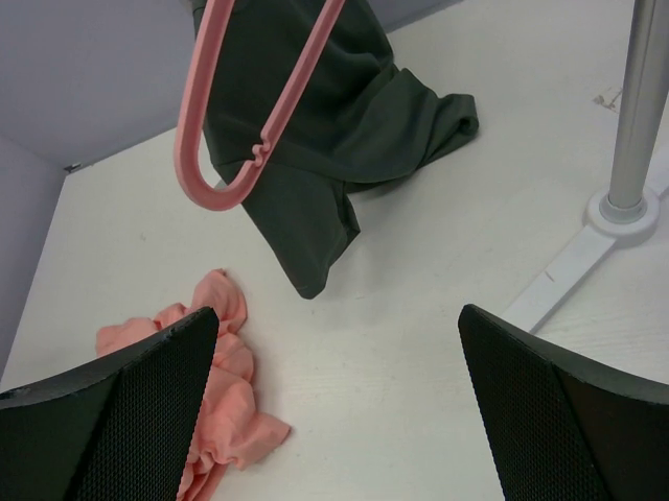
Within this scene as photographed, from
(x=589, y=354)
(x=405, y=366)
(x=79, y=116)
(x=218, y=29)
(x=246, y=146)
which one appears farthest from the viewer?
(x=79, y=116)

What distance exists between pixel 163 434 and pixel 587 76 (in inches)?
21.55

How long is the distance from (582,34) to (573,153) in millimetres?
170

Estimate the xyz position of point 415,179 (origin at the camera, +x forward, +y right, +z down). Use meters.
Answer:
(0.512, 0.090, -0.097)

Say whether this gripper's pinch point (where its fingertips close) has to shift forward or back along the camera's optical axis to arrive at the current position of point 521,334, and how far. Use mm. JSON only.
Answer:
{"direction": "back", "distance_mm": 32}

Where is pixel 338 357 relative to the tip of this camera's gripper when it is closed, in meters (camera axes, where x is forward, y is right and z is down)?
(0.312, -0.004, 0.095)

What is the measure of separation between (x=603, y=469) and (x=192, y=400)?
4.28 inches

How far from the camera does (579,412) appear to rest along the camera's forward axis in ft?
0.253

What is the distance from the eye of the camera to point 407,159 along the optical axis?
0.497 meters

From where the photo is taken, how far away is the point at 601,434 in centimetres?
7.1

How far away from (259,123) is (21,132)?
0.808 m

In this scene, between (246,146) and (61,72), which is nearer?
(246,146)

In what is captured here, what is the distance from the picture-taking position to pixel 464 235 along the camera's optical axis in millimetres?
455

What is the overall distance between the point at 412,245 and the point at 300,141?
0.572ft

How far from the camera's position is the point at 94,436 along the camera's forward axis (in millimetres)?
78

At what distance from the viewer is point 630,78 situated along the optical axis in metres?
0.244

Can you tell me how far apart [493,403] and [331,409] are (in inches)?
13.64

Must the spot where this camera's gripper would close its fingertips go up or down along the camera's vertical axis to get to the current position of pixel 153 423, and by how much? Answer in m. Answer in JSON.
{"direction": "down", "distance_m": 0.024}

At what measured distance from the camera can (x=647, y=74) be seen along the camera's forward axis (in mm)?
237

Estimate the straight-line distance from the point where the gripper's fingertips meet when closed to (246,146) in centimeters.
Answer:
22.1

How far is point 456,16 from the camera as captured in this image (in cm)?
59.1

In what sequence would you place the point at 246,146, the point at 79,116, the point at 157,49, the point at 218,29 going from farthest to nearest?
the point at 79,116 → the point at 157,49 → the point at 246,146 → the point at 218,29

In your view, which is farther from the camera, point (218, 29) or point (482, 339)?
point (218, 29)

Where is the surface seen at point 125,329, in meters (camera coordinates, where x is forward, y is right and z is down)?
(0.497, -0.264, 0.088)

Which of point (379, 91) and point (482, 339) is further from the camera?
point (379, 91)

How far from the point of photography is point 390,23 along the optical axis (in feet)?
2.148

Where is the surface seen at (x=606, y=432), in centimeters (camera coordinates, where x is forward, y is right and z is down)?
(6.9, 4.5, 3.0)
